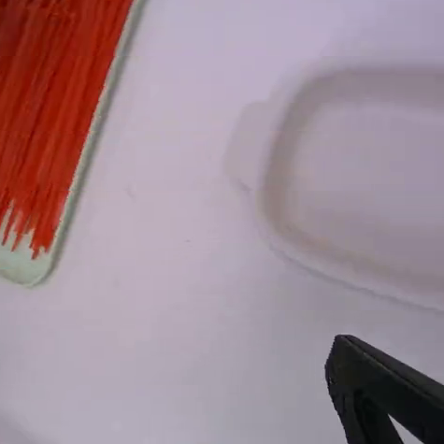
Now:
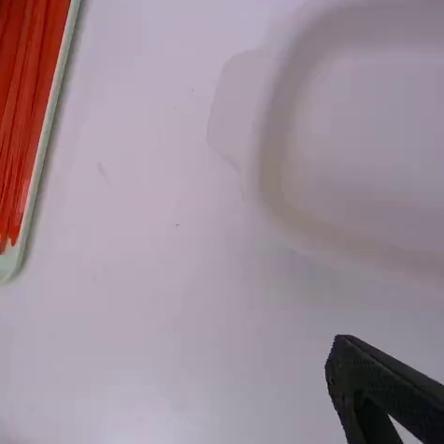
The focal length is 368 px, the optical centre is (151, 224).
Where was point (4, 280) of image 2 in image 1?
[34, 283]
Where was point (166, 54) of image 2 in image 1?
[192, 100]
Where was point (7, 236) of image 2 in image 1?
[40, 244]
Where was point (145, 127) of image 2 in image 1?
[170, 157]
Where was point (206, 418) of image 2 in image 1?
[210, 414]
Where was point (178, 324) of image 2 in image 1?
[189, 327]
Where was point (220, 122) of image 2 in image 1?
[235, 153]
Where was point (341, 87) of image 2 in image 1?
[333, 132]
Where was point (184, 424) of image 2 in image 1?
[190, 420]
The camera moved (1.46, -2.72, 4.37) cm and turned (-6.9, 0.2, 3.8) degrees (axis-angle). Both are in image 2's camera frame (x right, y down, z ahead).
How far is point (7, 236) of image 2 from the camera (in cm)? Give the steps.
In image 1: (40, 244)
Lens distortion: small
Corrected for the turn = (40, 244) rotated by (6.9, -0.2, -3.8) degrees = (39, 207)
Parallax in x = 39 - 7 = 32 px
Pixels from centre = 39 - 151 = -112 px
Depth = (focal length × move right - pixels from centre × move ahead) / parallax = (368 × 1.46 - (-112) × 4.37) / 32 = (537.28 - (-489.44)) / 32 = 1026.72 / 32 = 32.1 cm
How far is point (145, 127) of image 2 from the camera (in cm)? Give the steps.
In image 1: (170, 157)
Lens distortion: small
Corrected for the turn = (170, 157) rotated by (6.9, -0.2, -3.8) degrees = (163, 109)
Parallax in x = 163 - 145 = 18 px
Pixels from centre = 163 - 151 = 12 px
Depth = (focal length × move right - pixels from centre × move ahead) / parallax = (368 × 1.46 - 12 × 4.37) / 18 = (537.28 - 52.44) / 18 = 484.84 / 18 = 26.9 cm
